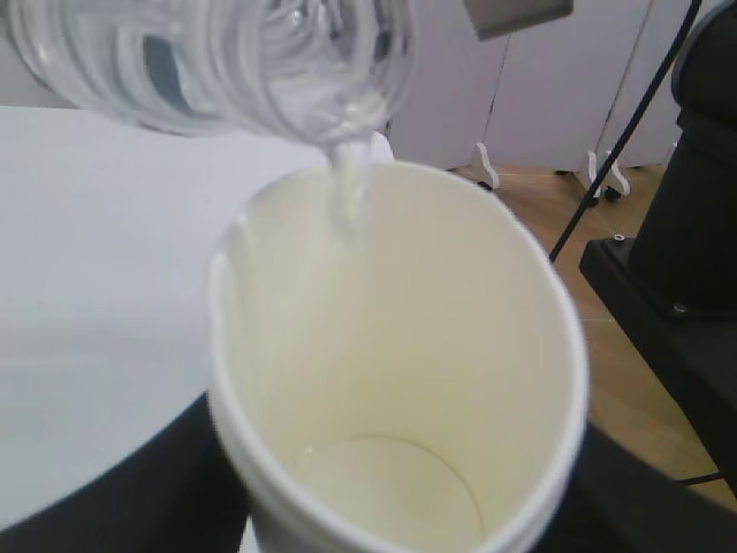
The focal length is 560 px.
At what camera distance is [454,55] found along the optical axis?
1.641 m

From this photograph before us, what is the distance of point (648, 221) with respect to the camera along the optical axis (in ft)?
1.154

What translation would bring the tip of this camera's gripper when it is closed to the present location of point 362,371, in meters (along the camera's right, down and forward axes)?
(-0.004, -0.005, 0.012)

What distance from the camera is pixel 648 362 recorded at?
333mm

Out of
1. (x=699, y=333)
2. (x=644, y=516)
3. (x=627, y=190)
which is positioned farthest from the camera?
(x=627, y=190)

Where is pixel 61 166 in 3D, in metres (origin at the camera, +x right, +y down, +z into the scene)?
(-0.220, -0.065, 0.409)

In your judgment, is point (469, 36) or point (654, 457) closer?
point (654, 457)

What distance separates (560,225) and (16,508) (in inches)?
66.93

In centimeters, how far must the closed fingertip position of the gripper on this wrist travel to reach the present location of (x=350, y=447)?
2.9

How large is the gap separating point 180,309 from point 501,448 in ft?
0.772

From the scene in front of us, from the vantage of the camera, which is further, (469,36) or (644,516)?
(469,36)

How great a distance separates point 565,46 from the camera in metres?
1.699

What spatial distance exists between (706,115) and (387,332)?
0.881 feet

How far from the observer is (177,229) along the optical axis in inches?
14.43

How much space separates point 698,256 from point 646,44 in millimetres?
1713

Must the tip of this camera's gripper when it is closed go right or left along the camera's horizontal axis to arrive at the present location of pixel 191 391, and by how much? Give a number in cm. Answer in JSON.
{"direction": "left", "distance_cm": 8.5}

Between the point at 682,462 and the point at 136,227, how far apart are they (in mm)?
1165

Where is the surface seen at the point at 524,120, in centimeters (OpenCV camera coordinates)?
(50.0, -44.1, 182.6)

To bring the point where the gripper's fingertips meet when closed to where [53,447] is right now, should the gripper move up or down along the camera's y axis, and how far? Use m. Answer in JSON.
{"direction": "down", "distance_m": 0.046}

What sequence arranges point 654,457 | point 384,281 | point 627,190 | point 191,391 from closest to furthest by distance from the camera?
point 384,281 → point 191,391 → point 654,457 → point 627,190

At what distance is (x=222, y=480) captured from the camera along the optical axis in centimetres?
9.3

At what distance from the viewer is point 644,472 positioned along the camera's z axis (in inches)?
3.05

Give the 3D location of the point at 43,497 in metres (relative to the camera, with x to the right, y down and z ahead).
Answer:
(-0.124, 0.091, 0.217)

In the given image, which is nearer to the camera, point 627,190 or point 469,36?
point 469,36

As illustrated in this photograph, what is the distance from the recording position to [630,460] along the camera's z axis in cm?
8.1

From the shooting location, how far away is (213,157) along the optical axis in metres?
0.450

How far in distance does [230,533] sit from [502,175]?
1932 mm
